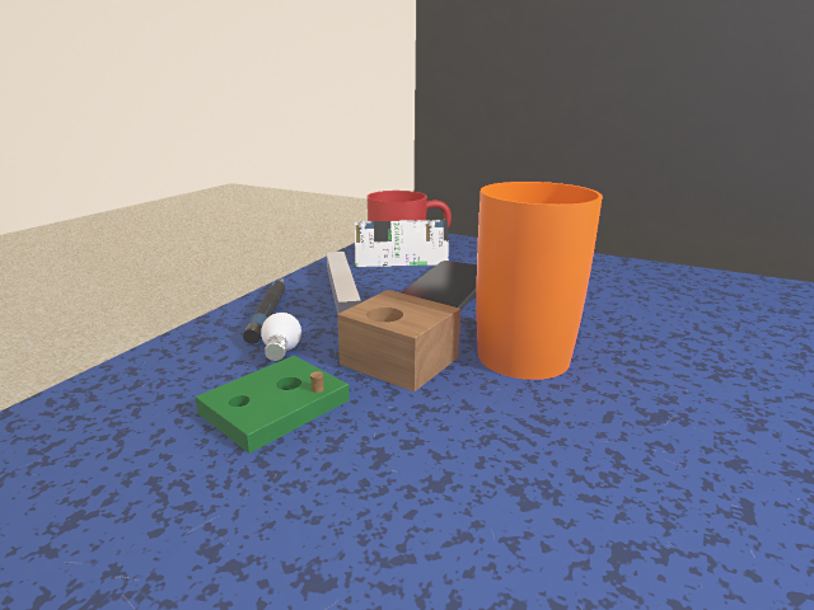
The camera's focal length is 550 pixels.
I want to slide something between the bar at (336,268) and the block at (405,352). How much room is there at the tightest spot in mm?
41 mm
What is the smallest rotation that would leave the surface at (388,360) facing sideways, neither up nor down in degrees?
0°
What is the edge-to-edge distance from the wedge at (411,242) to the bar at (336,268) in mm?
15 mm
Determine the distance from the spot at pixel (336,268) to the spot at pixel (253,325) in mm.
150 mm
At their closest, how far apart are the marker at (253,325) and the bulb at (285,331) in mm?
9 mm
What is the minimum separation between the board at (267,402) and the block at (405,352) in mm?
31 mm
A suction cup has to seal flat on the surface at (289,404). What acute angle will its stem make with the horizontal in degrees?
89°
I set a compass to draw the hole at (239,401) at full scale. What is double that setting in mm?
15 mm
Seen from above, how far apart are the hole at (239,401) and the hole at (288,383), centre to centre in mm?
38 mm
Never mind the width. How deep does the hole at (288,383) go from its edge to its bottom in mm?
10 mm
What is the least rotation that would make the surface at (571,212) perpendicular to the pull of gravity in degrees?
90°
